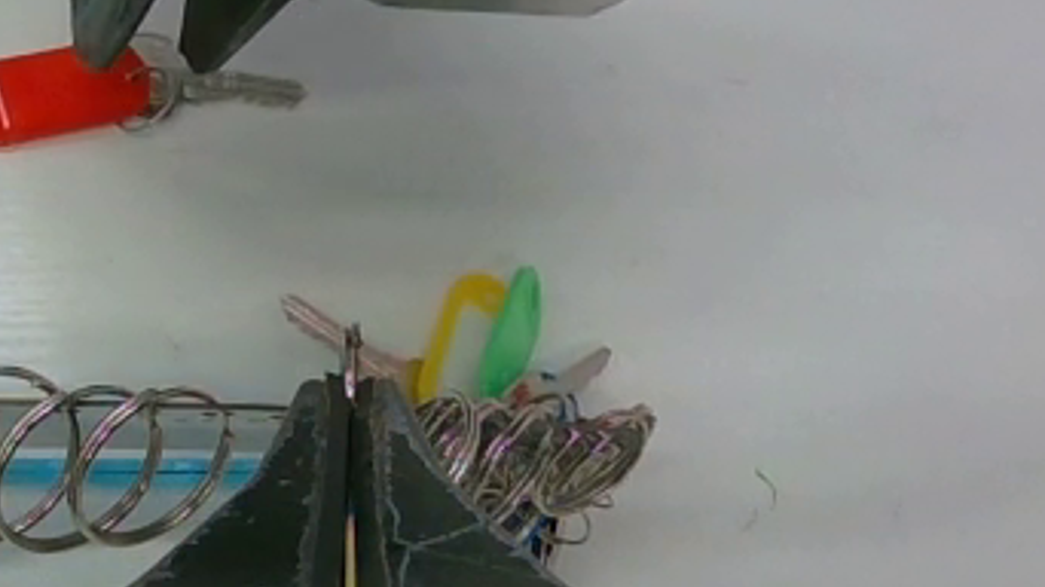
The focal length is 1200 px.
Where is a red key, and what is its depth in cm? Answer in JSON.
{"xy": [25, 96], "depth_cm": 27.9}
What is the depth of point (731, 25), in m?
0.369
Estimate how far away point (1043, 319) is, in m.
0.368
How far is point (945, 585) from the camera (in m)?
0.324
